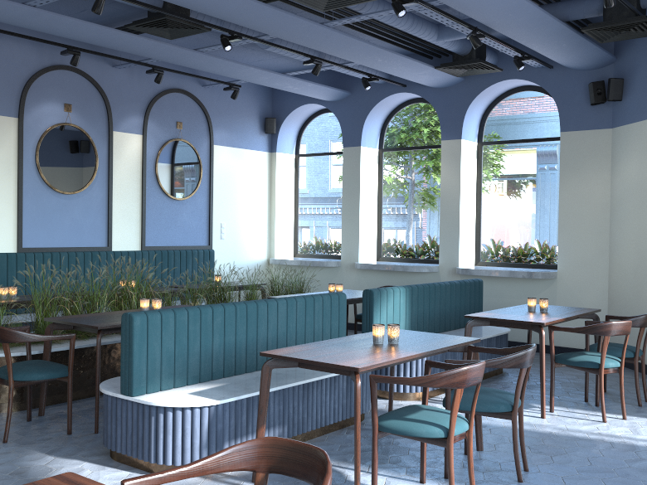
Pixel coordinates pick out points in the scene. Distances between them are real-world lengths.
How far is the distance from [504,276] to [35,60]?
6.13 metres

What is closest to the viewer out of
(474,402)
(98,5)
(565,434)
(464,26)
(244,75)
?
(474,402)

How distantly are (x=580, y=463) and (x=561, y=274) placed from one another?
14.7ft

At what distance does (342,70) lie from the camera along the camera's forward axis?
9.60m

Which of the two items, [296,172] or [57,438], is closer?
[57,438]

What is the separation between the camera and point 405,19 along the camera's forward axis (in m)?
7.61

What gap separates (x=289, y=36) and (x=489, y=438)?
428 cm

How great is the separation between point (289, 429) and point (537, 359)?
4615 millimetres

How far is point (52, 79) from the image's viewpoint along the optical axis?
28.1ft

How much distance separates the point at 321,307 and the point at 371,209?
208 inches

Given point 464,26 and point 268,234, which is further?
point 268,234

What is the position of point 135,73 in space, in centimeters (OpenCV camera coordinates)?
(-246, -222, 954)

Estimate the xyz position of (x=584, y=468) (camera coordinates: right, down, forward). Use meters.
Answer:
(1.63, 1.41, 4.67)

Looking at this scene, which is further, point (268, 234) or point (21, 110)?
point (268, 234)

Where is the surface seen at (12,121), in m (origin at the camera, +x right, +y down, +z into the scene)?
(-3.51, -1.37, 8.18)

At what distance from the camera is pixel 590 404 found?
6.41 meters

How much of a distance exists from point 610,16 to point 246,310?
4552 mm

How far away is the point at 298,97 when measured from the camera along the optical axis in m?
11.4

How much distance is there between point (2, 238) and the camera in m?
8.11

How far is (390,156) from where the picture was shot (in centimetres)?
1098

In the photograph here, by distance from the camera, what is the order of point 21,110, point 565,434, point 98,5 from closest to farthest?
point 565,434
point 98,5
point 21,110

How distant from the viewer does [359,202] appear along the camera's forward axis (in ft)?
35.2

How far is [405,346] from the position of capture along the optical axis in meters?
4.56
